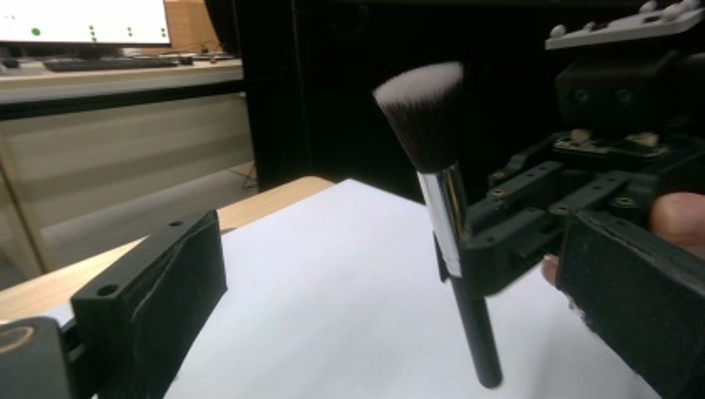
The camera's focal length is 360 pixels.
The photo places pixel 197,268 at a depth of 8 centimetres.
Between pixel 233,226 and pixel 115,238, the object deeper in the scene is pixel 115,238.
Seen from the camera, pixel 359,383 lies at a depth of 29 centimetres.
